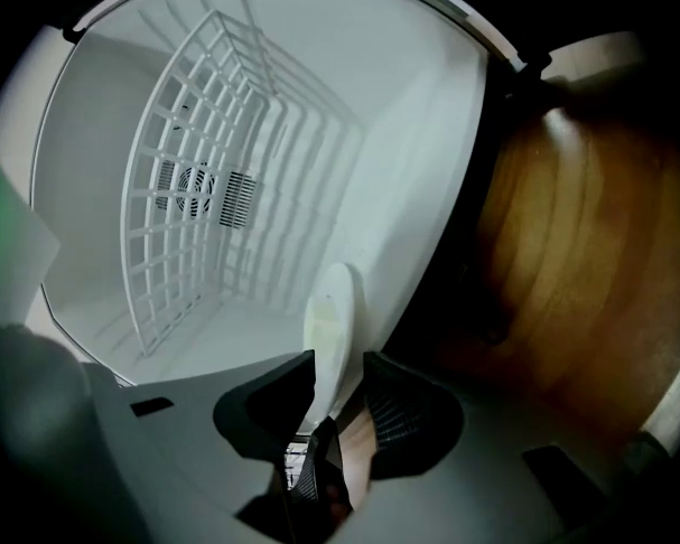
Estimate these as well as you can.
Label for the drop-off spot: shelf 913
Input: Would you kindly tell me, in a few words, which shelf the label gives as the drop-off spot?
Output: Shelf 913
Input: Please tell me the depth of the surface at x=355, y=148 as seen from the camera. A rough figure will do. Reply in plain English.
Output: 214mm.
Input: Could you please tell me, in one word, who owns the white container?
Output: Unknown
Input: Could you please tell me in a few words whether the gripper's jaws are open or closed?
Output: Partly open
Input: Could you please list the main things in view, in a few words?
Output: White container, white rack, vents, pale oval-ended object, brown surface, gripper
